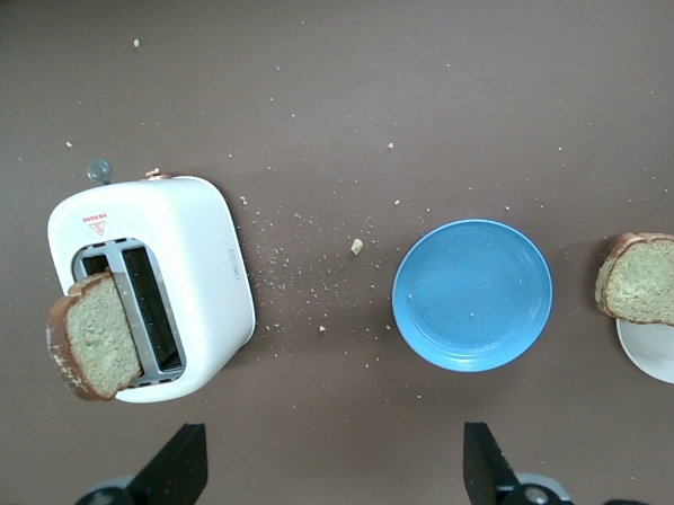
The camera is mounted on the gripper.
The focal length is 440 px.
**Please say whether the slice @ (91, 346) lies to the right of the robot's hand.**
no

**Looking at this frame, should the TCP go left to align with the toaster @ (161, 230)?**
yes

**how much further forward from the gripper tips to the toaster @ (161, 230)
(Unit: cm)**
approximately 24.9 cm

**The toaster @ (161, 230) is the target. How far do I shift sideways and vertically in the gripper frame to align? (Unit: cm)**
17.9 cm to the left, then 7.4 cm up

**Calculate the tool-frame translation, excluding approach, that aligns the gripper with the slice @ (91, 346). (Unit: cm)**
22.9 cm to the left, then 2.7 cm down

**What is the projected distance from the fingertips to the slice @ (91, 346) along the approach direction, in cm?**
approximately 21.4 cm

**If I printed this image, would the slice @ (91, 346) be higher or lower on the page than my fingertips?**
higher

